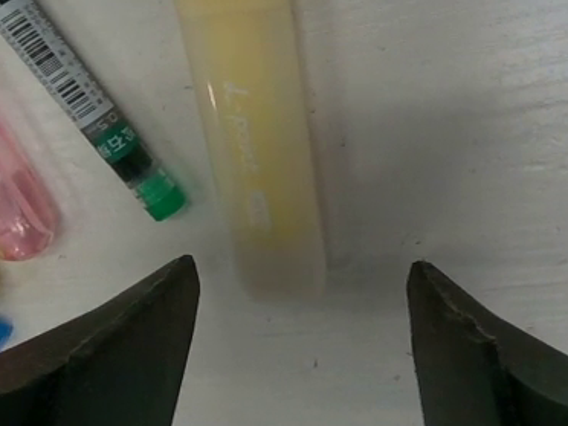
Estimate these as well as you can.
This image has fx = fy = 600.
the yellow marker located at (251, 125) side-to-side offset from the jaws (metres; positive means right): -0.011
the green pen L/R of the fingertips: left
